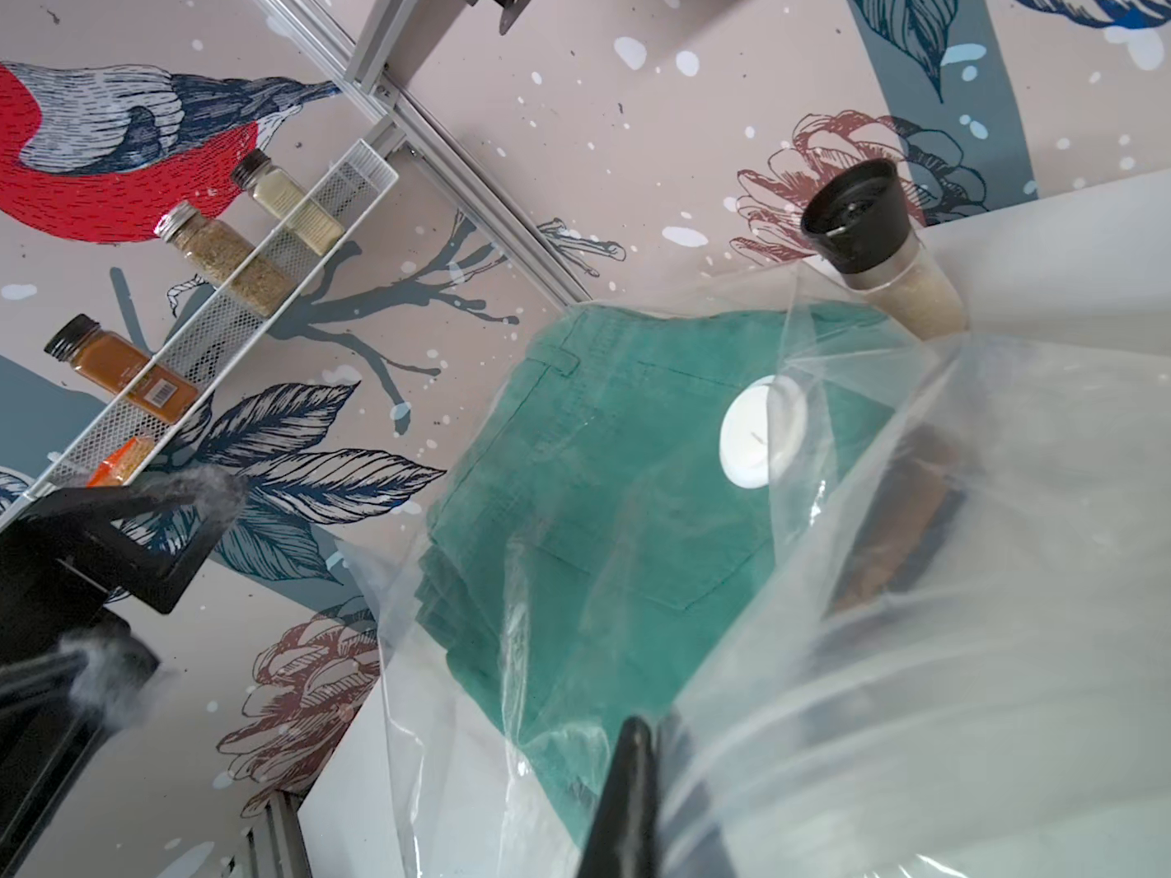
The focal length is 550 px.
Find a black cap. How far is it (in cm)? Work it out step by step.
Pixel: (854, 217)
Edge pixels: (834, 177), (888, 257)
Apparent size = √((888 - 834)² + (257 - 177)²) = 97 px
True size ≈ 6.4 cm
Depth = focal length · true size / apparent size = 550 · 6.4 / 97 = 36.3 cm
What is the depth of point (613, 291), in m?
0.871
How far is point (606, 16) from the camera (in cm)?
52.6
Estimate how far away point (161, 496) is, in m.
0.242
